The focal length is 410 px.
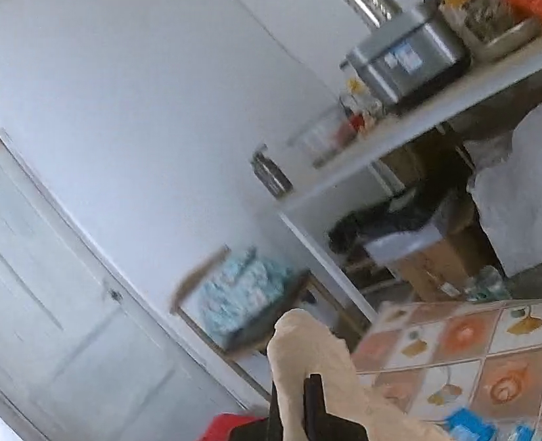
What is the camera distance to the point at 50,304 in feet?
5.48

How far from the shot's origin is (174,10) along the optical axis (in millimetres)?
2285

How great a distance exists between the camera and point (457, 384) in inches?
17.04

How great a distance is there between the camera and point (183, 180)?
2.02 metres

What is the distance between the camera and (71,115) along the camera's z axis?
186.8 cm

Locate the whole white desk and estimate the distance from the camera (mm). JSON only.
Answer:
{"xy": [495, 83], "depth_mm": 684}

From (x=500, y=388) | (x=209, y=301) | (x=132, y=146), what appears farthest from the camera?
(x=132, y=146)

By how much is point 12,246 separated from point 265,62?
5.940 feet

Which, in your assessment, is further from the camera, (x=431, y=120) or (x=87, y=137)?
(x=87, y=137)

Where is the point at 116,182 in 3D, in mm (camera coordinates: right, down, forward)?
(-755, -208, 1890)

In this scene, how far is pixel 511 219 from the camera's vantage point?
3.933ft

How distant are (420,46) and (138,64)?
173.1 cm

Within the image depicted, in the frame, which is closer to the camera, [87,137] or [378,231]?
[378,231]

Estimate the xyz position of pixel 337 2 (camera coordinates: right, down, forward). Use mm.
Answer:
(365, -1310, 2135)

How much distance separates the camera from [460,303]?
1.921 feet

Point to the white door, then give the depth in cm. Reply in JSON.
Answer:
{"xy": [35, 306], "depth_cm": 162.8}

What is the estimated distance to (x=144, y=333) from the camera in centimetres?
184.8

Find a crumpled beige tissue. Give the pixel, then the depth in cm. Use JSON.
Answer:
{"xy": [317, 359], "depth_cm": 13.2}

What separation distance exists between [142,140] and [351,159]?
1291 millimetres

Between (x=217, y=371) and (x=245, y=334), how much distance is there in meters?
0.46
